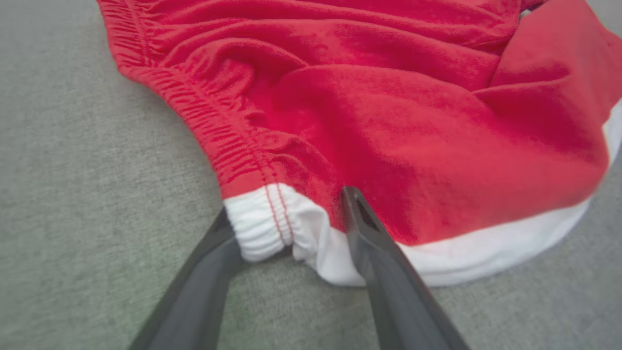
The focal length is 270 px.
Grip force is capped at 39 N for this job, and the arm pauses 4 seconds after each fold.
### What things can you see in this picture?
A garment, two gripper fingers and a plain surface

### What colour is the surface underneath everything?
The surface is a greyish green.

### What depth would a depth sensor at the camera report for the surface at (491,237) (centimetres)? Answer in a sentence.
It's roughly 11.3 centimeters from the lens.

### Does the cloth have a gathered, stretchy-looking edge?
Yes, one edge of the cloth is gathered.

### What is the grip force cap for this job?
39 N

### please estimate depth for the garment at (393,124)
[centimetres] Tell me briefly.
Close to 12.3 centimeters.

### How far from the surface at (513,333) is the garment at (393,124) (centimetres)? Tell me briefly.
Roughly 9.7 centimeters.

